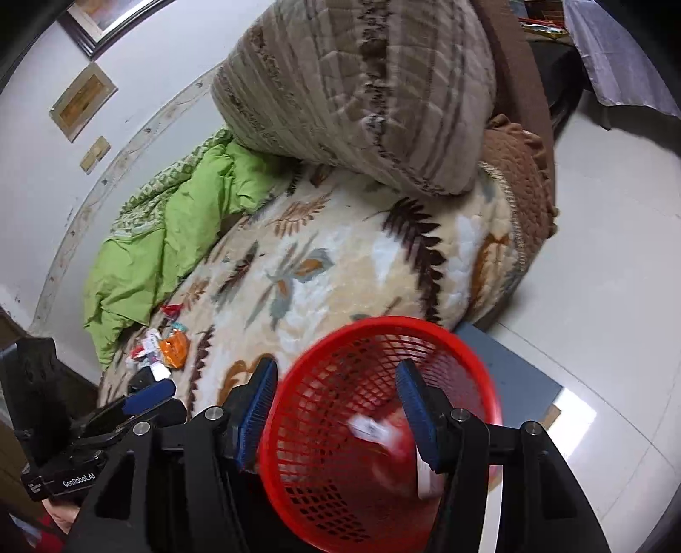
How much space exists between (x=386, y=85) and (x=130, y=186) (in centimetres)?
116.9

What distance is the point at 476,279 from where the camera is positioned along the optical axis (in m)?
0.313

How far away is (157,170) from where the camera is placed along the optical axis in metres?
0.844

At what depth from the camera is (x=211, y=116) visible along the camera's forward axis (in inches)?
33.46

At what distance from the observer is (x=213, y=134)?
2.437 feet

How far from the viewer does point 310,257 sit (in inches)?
14.80

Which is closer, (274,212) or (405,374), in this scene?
(405,374)

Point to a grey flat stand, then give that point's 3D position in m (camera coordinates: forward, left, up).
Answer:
(519,374), at (0.269, -0.242, -0.107)

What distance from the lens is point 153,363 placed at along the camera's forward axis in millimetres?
425

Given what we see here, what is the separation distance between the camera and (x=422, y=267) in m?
0.279

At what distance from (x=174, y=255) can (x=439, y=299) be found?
83.1 centimetres

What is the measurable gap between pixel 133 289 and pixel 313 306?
75.2 centimetres

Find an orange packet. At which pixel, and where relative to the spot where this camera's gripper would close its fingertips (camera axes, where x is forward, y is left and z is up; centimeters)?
[175, 347], offset (28.6, 30.0, -6.3)

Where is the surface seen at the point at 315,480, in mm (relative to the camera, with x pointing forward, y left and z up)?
(218, 21, -192)

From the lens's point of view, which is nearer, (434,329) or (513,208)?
(434,329)

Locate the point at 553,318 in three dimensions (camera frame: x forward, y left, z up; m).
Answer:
(0.473, -0.535, -0.060)

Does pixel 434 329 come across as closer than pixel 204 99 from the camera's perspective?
Yes

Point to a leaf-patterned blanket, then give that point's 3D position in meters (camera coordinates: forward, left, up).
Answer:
(341,264), at (0.328, -0.007, 0.037)

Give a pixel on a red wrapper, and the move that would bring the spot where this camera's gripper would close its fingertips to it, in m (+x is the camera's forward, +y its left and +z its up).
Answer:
[173,309], offset (0.444, 0.414, -0.004)

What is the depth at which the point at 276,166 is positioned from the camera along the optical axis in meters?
0.736

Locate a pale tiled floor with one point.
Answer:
[617, 255]

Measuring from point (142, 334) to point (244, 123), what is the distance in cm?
74.5

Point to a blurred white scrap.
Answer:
(370, 428)
